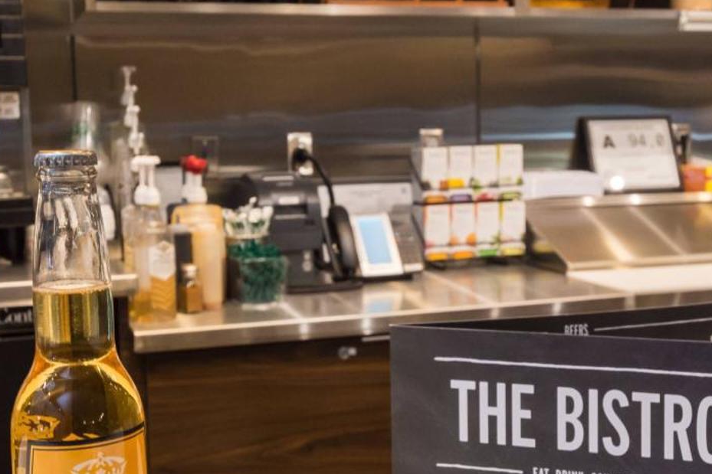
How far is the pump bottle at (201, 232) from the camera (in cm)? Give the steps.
Opposite edges: (181, 164), (224, 301)
Real size ≈ 33.2 cm
Size in pixels = √((224 − 181)² + (301 − 164)²) = 144 px
Focal length ≈ 1240 px
Depth = focal length × real size ÷ size in pixels = 1240 × 33.2 ÷ 144 = 285.9 cm
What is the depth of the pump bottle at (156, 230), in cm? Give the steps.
Opposite edges: (146, 154), (157, 324)
Real size ≈ 37.6 cm
Size in pixels = √((157 − 146)² + (324 − 154)²) = 170 px
Depth = focal length × real size ÷ size in pixels = 1240 × 37.6 ÷ 170 = 274.3 cm
